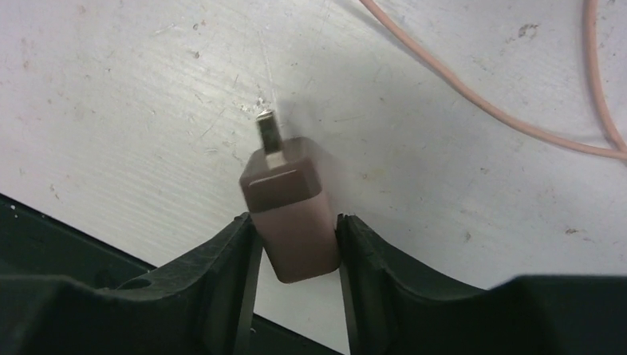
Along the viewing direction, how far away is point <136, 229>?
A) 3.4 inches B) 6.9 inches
B)

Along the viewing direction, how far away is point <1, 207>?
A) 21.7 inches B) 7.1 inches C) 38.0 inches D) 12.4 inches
B)

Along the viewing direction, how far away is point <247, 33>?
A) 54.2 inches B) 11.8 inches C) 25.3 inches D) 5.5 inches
D)

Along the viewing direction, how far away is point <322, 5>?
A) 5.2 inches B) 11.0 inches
A)

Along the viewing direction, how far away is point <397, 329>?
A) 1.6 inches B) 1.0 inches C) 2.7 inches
C)

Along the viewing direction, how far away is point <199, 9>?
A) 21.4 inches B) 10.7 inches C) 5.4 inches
C)

